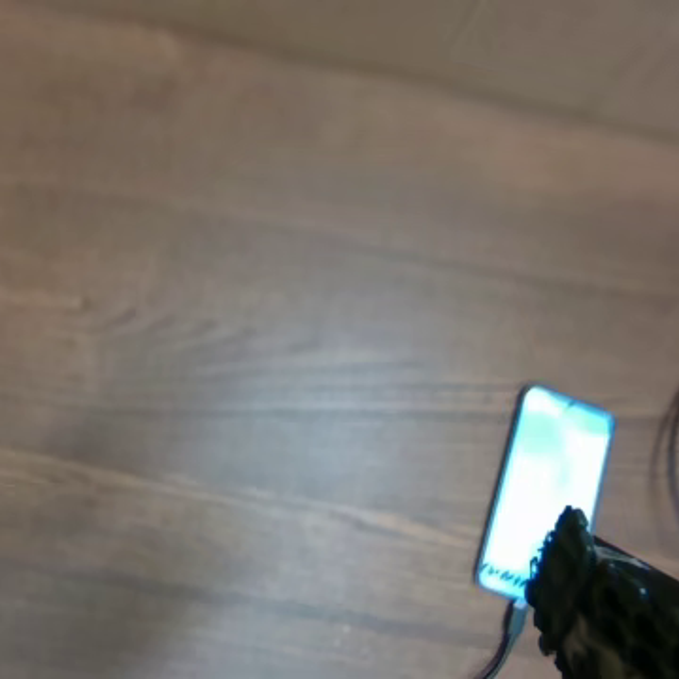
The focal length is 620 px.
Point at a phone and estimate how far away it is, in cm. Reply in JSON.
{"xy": [561, 436], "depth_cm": 47.3}
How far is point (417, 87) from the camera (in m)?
0.546
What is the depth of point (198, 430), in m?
0.455
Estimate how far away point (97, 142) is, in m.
0.502
